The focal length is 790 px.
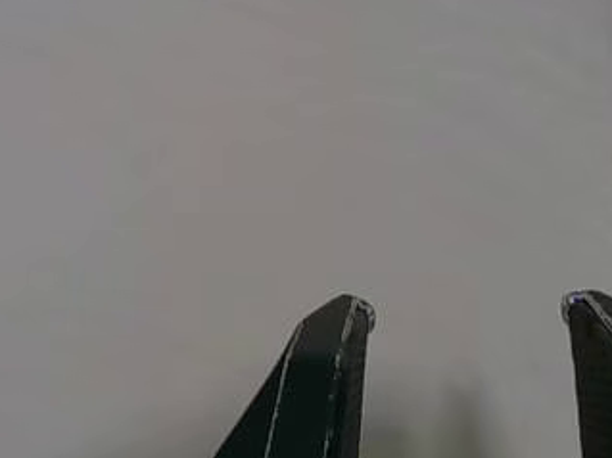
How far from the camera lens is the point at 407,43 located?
289mm

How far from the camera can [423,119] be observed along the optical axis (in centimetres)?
26.8

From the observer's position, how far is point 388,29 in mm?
293

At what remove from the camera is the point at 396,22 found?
11.61 inches

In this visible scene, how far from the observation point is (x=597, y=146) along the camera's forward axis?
268 millimetres

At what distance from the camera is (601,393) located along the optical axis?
0.294 ft

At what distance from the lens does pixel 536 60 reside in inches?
11.37

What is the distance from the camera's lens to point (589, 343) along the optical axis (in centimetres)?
9.6

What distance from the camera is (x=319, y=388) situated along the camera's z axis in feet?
0.270
